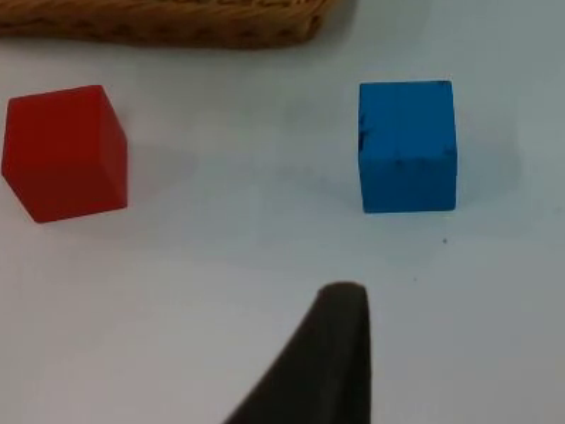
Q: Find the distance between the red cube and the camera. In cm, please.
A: 42.5
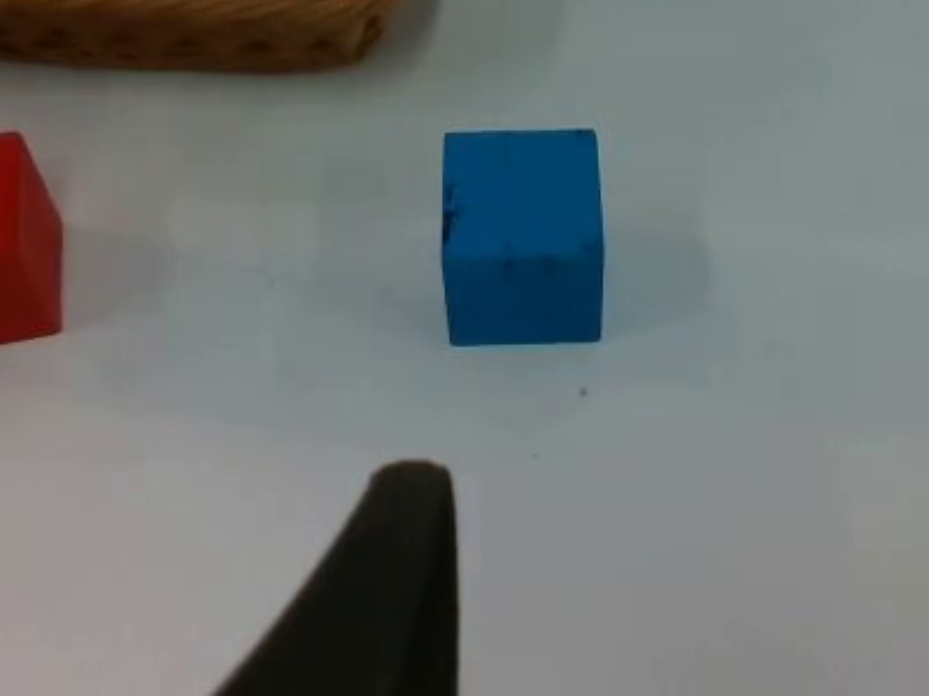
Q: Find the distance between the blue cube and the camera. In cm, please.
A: 42.2
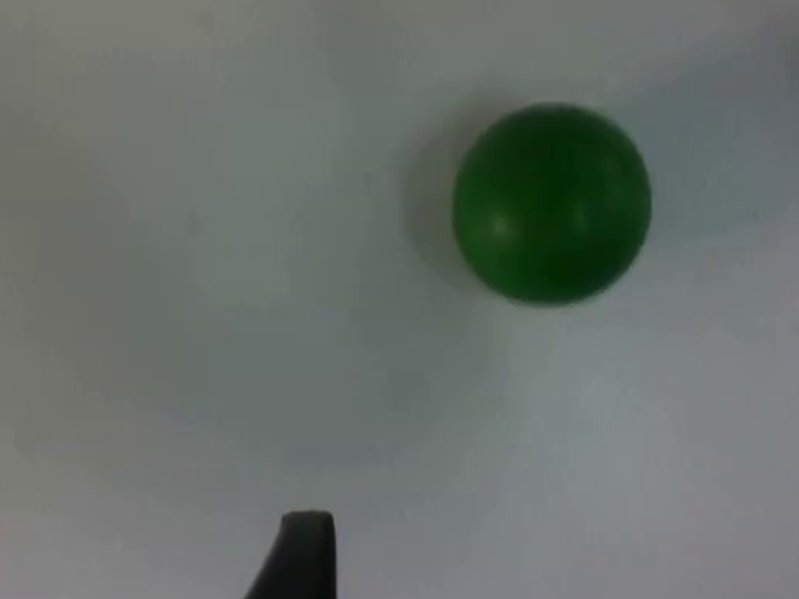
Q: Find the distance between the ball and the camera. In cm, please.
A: 19.6
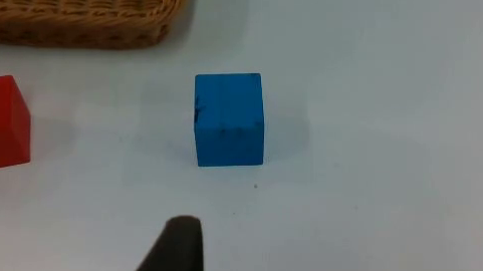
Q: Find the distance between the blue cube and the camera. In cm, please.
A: 42.2
